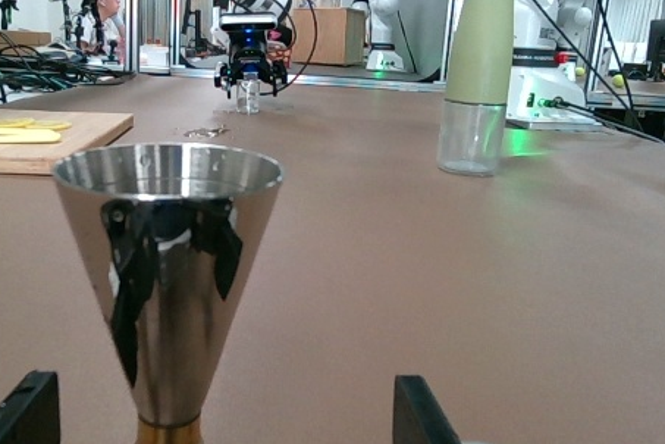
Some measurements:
* **Euclidean distance to the jigger from fingertips (centimeters):** 9
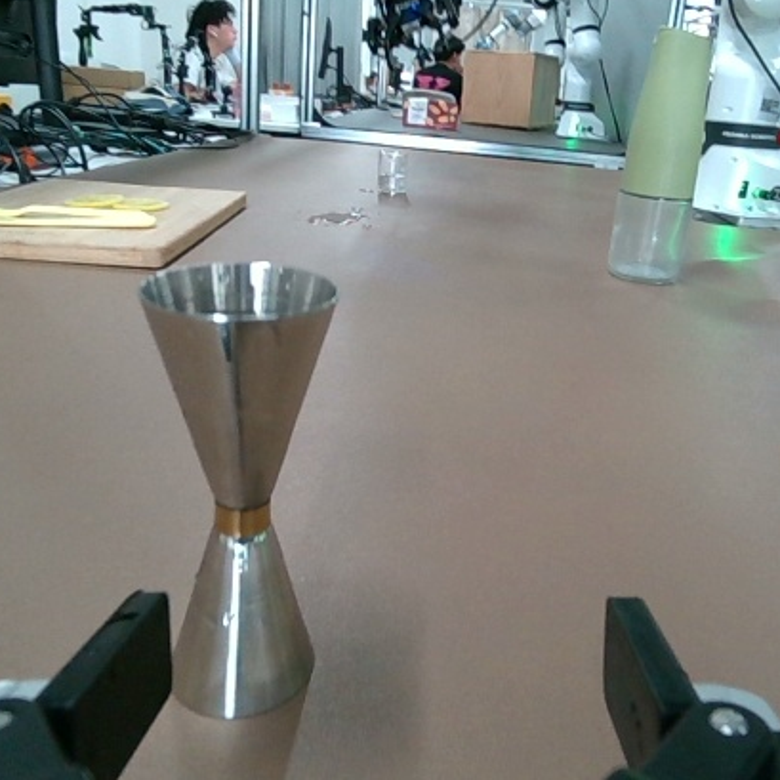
* **Euclidean distance to the jigger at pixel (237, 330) from fingertips (centimeters):** 7
